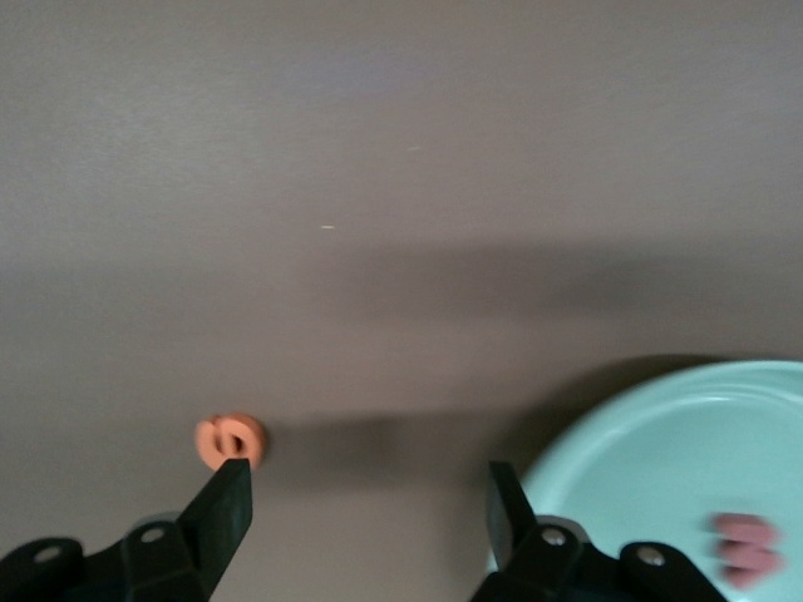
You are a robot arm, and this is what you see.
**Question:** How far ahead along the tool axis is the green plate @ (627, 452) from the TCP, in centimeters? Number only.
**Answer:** 3.8

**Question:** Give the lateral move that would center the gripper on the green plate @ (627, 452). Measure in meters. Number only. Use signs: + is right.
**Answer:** 0.105

